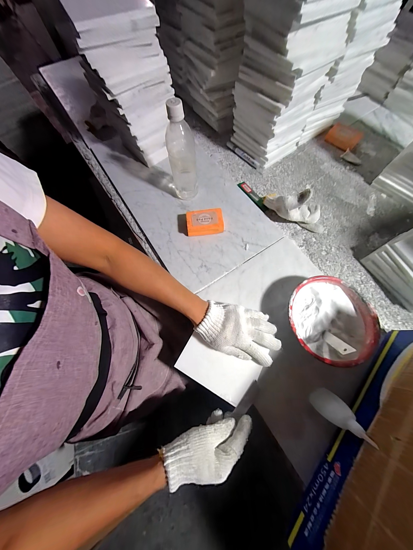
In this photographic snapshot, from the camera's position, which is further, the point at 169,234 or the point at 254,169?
the point at 254,169

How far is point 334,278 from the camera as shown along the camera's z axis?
36.2cm

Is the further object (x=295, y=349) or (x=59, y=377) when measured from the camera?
(x=295, y=349)

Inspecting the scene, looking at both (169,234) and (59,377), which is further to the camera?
(169,234)

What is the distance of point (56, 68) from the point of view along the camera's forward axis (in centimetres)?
73.4

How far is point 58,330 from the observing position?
172 millimetres

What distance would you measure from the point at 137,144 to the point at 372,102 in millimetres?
846

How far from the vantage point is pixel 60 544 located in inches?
7.99

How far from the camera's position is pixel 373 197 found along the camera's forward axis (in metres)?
0.510

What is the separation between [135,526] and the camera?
79.4 cm

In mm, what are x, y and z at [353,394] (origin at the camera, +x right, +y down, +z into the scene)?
(277, 225, 328)

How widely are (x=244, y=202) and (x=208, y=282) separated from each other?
256mm

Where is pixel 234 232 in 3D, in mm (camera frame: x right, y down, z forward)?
(72, -113, 460)

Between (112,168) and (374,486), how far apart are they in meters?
0.840

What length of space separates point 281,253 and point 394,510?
398 mm

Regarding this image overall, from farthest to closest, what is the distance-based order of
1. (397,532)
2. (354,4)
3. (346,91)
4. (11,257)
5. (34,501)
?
1. (346,91)
2. (354,4)
3. (34,501)
4. (397,532)
5. (11,257)

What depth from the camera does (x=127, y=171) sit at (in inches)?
21.06

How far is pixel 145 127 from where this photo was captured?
46.2 cm

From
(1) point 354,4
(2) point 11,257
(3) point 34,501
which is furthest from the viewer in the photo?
(1) point 354,4

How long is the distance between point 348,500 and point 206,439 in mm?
193

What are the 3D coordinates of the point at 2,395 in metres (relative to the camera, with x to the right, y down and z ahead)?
(-0.144, 0.085, 0.123)

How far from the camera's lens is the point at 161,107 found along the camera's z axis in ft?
1.505

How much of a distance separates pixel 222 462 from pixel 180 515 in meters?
1.028
